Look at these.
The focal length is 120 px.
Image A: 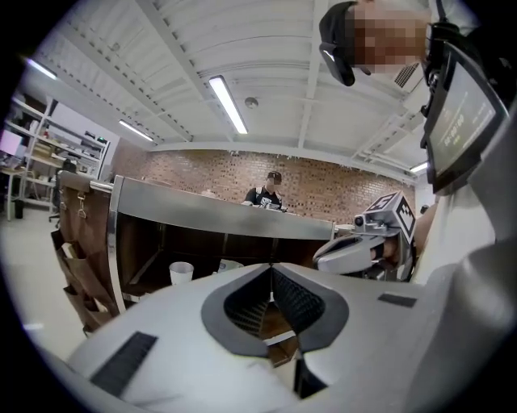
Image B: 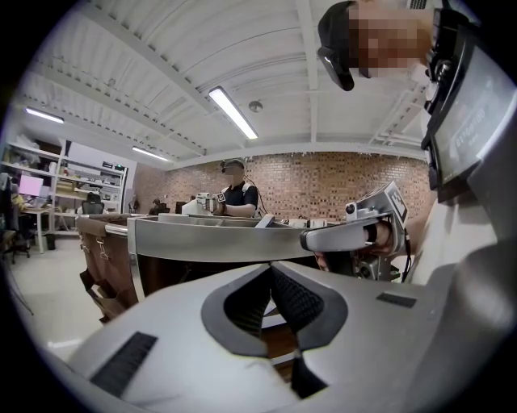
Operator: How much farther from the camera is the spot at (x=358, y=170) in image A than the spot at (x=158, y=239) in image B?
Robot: 7.6 feet
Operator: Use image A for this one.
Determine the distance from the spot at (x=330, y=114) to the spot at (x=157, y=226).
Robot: 8.4 feet
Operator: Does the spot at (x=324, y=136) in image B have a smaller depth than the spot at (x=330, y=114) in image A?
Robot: no
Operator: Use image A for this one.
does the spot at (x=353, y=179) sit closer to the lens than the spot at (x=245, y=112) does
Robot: no
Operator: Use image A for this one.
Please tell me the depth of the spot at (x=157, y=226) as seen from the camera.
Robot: 1.6 feet
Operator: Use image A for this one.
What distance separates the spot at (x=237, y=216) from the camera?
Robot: 1.0 feet
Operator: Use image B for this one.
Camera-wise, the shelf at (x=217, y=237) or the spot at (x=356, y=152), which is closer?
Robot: the shelf at (x=217, y=237)
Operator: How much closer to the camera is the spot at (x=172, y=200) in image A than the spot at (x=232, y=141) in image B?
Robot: 8.4 feet
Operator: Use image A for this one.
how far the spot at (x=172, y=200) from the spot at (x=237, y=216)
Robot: 0.5 feet
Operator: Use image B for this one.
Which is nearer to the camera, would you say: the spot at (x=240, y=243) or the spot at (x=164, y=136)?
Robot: the spot at (x=240, y=243)
